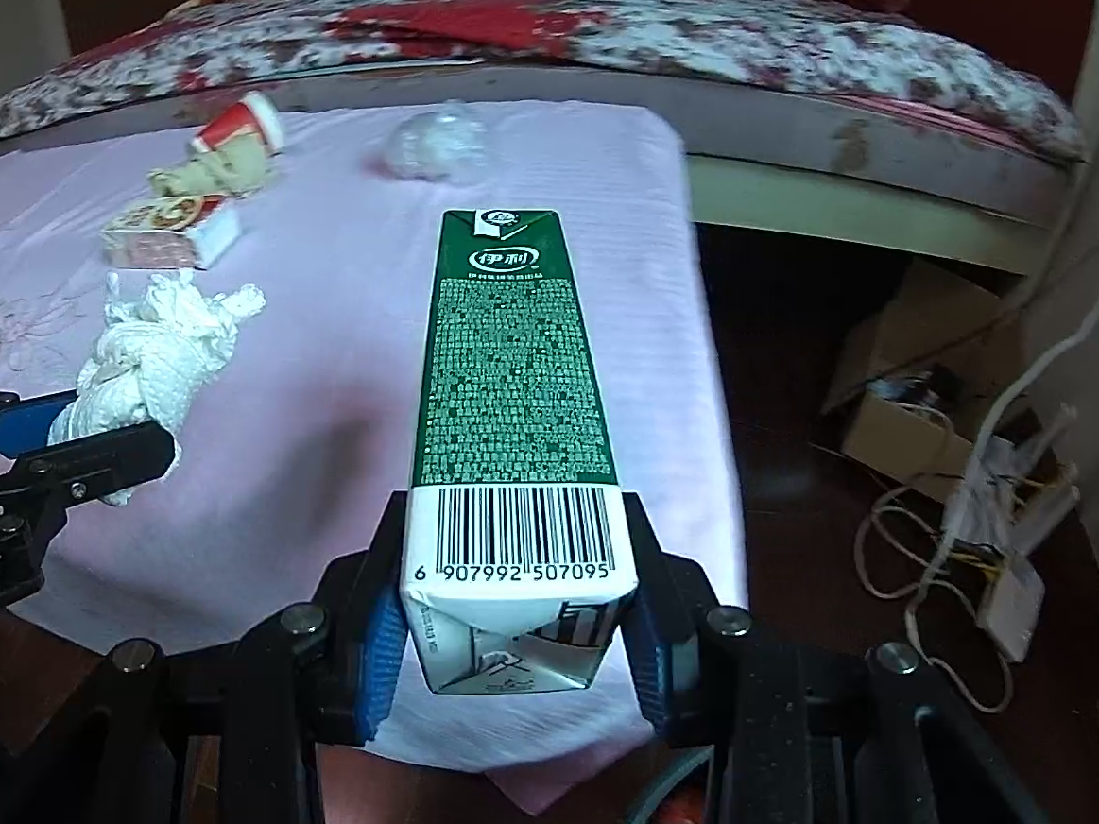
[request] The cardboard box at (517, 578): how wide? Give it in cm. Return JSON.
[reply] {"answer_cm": 3}
